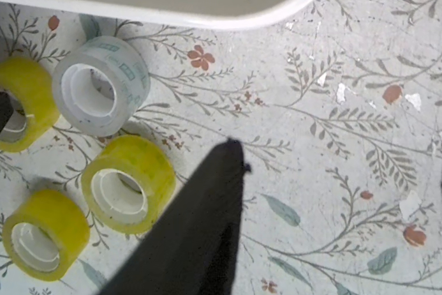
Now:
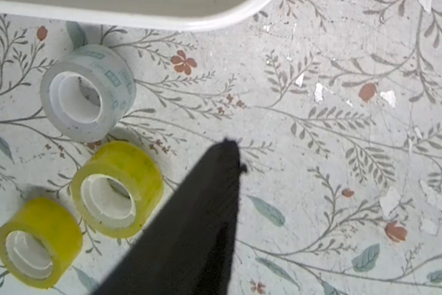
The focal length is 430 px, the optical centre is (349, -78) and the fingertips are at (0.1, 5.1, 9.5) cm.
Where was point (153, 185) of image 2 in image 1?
[165, 181]
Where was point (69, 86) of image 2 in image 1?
[81, 78]
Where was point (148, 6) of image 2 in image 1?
[169, 2]
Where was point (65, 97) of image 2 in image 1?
[77, 89]
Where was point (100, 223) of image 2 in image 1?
[110, 217]
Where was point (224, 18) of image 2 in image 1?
[255, 18]
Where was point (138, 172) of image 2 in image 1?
[151, 167]
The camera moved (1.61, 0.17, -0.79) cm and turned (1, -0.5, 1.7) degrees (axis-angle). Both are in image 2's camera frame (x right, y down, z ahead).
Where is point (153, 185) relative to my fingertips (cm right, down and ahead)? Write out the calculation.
Same point in image 1: (165, 181)
Lens distortion: small
Without the rotation = (165, 181) rotated by (-1, 0.5, -1.7) degrees = (175, 196)
Disparity in x = 175 - 153 = 22 px
Pixels from centre = 175 - 349 = -174 px
Depth = (focal length · move right - pixels from centre · move ahead) / disparity = (430 · 1.61 - (-174) · (-0.79)) / 22 = (692.3 - 137.46) / 22 = 554.84 / 22 = 25.2 cm
Right of the camera ≈ -11.5 cm
Down from the camera ≈ 14.4 cm
From the fingertips = (right, down, depth) - fingertips = (-11.5, 14.4, 25.2) - (0.1, 5.1, 9.5) = (-11.6, 9.3, 15.7) cm
Between the fingers? no
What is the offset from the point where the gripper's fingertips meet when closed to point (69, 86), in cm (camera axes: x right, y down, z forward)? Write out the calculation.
Same point in image 1: (81, 78)
Lens distortion: small
Without the rotation = (81, 78) rotated by (-1, 0.5, -1.7) degrees = (89, 94)
Disparity in x = 89 - 69 = 20 px
Pixels from centre = 89 - 349 = -260 px
Depth = (focal length · move right - pixels from centre · move ahead) / disparity = (430 · 1.61 - (-260) · (-0.79)) / 20 = (692.3 - 205.4) / 20 = 486.9 / 20 = 24.3 cm
Right of the camera ≈ -15.8 cm
Down from the camera ≈ 8.7 cm
From the fingertips = (right, down, depth) - fingertips = (-15.8, 8.7, 24.3) - (0.1, 5.1, 9.5) = (-15.9, 3.6, 14.8) cm
Between the fingers? no
